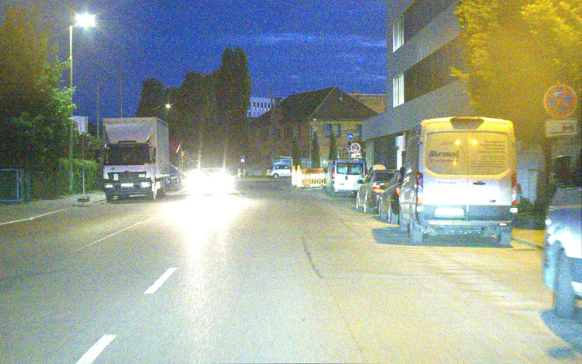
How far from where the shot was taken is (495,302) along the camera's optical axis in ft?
38.6

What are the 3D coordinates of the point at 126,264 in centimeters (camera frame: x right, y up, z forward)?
(-244, -130, 1566)

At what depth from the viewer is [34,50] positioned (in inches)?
1956

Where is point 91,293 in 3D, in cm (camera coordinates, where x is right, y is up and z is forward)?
(-235, -136, 1235)

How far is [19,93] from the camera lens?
4900 cm

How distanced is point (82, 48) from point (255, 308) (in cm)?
4622

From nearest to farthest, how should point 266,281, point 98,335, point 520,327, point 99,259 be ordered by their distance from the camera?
1. point 98,335
2. point 520,327
3. point 266,281
4. point 99,259

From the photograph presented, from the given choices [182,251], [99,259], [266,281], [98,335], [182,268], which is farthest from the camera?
[182,251]

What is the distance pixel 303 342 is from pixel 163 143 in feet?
135

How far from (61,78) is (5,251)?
34216 mm

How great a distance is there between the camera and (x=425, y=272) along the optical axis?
15204 mm

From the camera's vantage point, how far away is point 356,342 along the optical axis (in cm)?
894

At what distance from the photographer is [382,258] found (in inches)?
682

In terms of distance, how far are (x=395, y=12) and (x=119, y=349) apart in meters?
61.3

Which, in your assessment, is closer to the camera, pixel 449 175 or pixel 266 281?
pixel 266 281

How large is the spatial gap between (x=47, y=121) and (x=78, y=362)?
42.8m

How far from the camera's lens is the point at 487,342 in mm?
9111

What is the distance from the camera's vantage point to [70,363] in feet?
26.2

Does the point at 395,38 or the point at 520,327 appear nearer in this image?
the point at 520,327

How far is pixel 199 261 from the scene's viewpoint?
16168 mm

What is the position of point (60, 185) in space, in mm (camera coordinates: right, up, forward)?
(-11099, -364, 50366)

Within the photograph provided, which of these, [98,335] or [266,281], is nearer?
[98,335]

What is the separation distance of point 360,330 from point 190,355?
6.85ft
